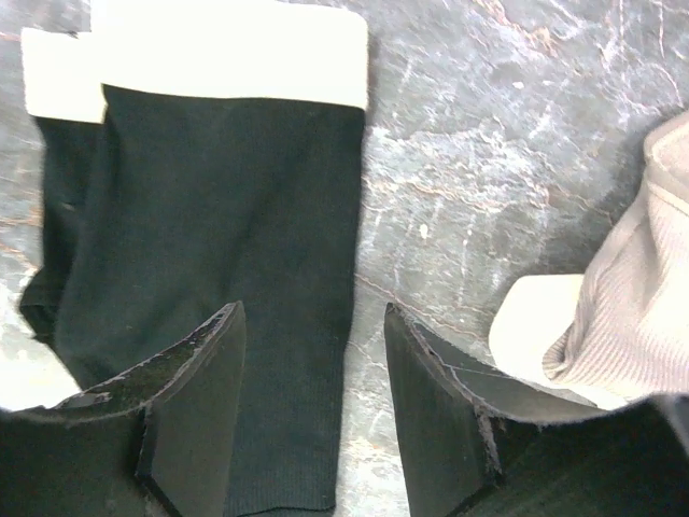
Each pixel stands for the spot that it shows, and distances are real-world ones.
From point 668,324 to point 658,43 it is 12.1 centimeters.
The distance between the camera and point 86,185 comes out to 20.1 centimeters.
The vector from point 102,354 to point 86,185 has a length of 7.6 centimeters.
The photo places point 668,324 at a depth of 17.0 centimeters.
Of point 621,159 and point 411,414, the shallower in depth is point 411,414.
Point 166,181 sits 20.0 centimeters from the camera.
